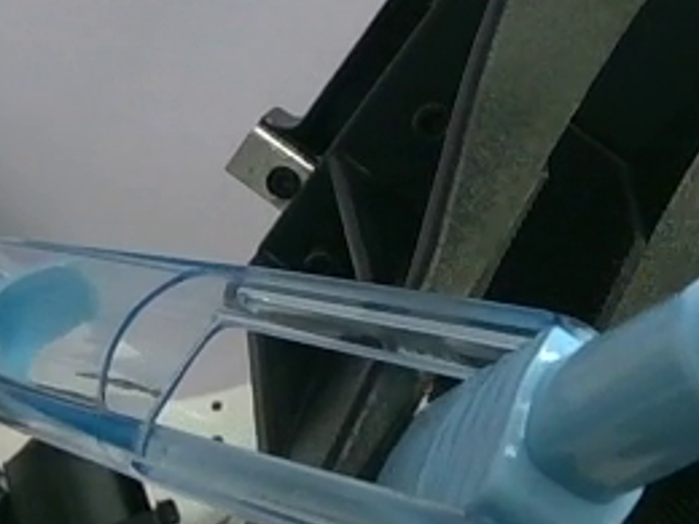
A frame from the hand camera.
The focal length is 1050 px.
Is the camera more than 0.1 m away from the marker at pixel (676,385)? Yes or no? No
